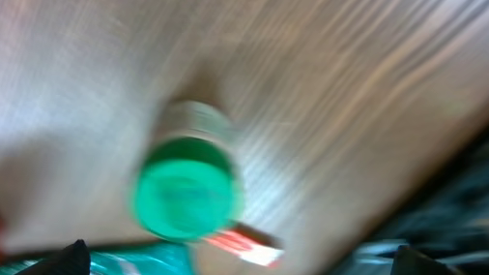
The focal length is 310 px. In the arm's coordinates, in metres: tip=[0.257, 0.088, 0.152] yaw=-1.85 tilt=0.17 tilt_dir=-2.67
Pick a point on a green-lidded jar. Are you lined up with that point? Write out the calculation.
Green-lidded jar: pixel (186, 186)
Spot straight below the gripper: (215, 74)
Gap right in the picture ≈ -0.021 m
Gap up in the picture ≈ -0.026 m
Picture right, in the arm's axes = (cos(yaw), sin(yaw)) = (cos(-1.85), sin(-1.85)) = (-0.276, -0.961)
Picture up, in the arm's axes = (-sin(yaw), cos(yaw)) = (0.961, -0.276)
Move = gap right × picture right + gap up × picture up = -0.021 × (-0.276, -0.961) + (-0.026) × (0.961, -0.276) = (-0.019, 0.027) m
New position = tip + move = (0.257, 0.088) + (-0.019, 0.027) = (0.238, 0.115) m
Distance to move = √((-0.019)² + 0.027²) = 0.033 m
Lined up (within 0.02 m)? 0.033 ≥ 0.02, so no
